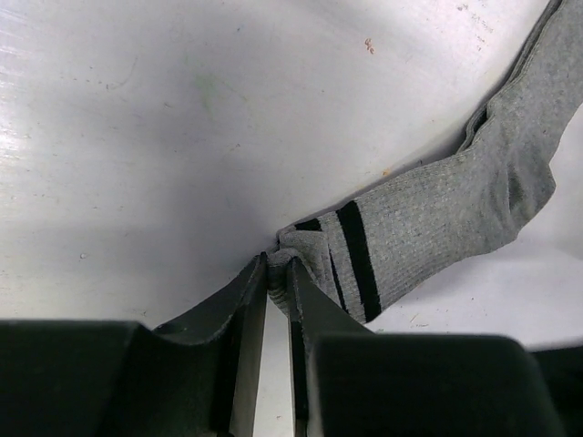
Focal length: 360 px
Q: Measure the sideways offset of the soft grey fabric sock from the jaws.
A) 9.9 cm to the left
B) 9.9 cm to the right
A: B
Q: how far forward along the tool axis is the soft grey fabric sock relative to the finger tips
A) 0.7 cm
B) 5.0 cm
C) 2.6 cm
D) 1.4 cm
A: B
